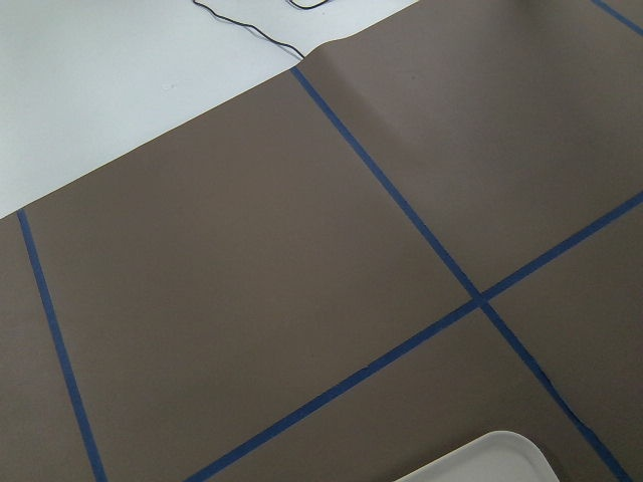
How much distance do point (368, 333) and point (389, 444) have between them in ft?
0.339

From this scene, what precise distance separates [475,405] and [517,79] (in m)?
0.403

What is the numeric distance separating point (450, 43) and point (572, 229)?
11.87 inches

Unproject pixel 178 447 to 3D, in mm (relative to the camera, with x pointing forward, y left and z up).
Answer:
(444, 137, -194)

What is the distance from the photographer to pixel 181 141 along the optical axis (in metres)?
0.610

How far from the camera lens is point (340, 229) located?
526mm

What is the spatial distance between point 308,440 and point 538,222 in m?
0.325

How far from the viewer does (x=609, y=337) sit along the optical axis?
17.31 inches

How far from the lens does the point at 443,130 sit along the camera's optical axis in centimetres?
56.7

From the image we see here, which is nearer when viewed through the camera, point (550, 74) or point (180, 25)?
point (550, 74)

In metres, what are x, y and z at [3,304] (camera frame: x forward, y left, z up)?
(0.535, 0.366, -0.070)

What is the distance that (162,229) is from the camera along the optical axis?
554 mm

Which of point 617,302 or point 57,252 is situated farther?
point 57,252

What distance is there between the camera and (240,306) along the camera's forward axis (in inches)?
19.67

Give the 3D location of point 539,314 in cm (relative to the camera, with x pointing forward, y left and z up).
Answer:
(45.8, -21.3, -7.0)

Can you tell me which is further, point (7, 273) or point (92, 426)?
point (7, 273)

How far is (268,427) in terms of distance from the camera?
0.443 metres

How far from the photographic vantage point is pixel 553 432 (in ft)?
1.349

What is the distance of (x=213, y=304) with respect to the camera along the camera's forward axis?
0.505 metres

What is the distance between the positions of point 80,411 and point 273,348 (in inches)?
8.05

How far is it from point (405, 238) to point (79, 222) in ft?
1.292

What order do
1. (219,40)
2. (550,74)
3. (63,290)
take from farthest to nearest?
(219,40) → (550,74) → (63,290)

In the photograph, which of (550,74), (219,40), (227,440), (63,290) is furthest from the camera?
(219,40)
